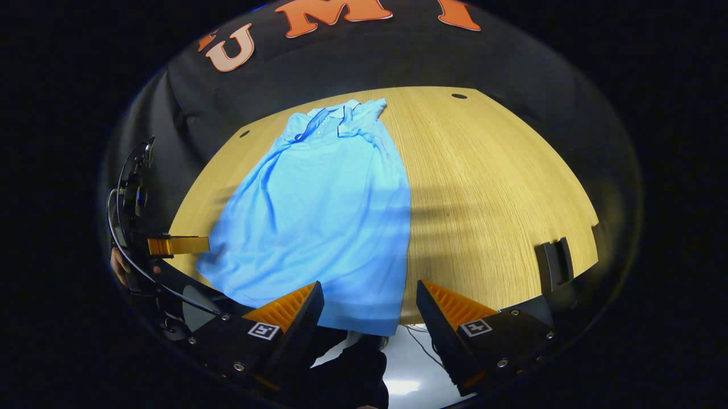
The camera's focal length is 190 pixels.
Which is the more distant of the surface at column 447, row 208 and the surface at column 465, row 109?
the surface at column 465, row 109
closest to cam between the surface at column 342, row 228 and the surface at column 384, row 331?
the surface at column 384, row 331
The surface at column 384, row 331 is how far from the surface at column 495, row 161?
31 cm
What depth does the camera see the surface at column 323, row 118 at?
40 cm
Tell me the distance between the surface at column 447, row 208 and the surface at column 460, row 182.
5 cm
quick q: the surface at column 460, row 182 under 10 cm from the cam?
no
